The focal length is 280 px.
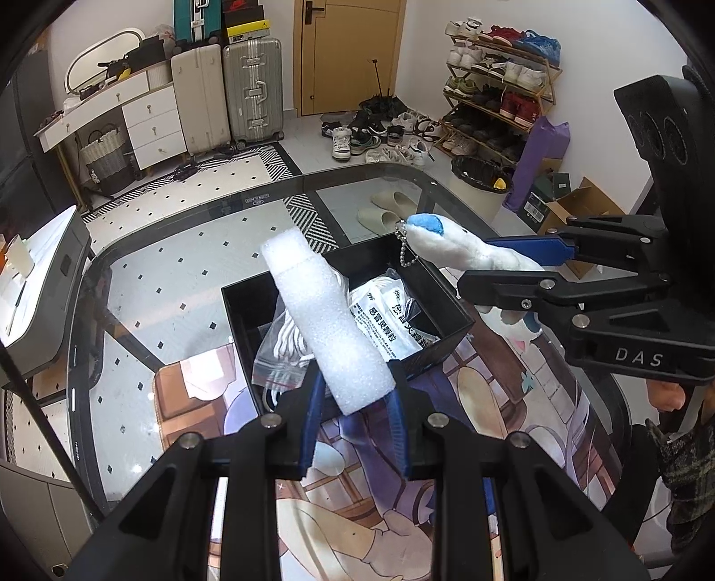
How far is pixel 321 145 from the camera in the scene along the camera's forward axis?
151.6 centimetres

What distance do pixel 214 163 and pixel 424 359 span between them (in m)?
1.69

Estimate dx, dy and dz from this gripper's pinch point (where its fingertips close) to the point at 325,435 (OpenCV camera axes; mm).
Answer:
(-26, 84, 83)

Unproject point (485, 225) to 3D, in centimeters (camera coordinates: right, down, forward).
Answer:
(22.3, -12.2, 42.3)

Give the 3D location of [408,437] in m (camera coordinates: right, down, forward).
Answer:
(0.016, 0.043, 0.075)

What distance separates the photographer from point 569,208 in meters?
0.98

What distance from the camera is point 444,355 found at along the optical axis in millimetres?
239

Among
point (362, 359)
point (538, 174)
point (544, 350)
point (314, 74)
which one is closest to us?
point (362, 359)

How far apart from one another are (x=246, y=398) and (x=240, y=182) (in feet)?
4.22

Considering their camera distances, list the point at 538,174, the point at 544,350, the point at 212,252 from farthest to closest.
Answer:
the point at 538,174, the point at 212,252, the point at 544,350

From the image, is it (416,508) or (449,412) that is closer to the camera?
(416,508)

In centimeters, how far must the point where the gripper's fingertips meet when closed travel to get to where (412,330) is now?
12.5

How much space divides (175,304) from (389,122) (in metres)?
1.87

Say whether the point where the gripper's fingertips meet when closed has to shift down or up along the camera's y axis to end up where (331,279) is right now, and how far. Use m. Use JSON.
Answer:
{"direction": "up", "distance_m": 0.042}

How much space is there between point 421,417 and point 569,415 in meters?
0.28

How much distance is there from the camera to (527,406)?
235 mm

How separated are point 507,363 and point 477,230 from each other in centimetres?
25.2

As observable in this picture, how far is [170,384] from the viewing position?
221 millimetres

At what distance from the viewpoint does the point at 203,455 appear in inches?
2.41

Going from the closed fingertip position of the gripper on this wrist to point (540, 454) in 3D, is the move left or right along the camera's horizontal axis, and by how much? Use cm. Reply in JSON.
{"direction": "right", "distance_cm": 5.3}

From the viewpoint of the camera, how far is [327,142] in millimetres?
1548

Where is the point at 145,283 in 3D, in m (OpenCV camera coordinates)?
(-0.794, -0.051, 0.809)

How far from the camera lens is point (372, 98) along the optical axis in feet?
6.12

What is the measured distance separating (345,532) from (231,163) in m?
1.69

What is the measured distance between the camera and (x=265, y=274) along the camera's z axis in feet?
0.72

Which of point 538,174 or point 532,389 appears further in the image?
point 538,174

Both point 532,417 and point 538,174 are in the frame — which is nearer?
point 532,417
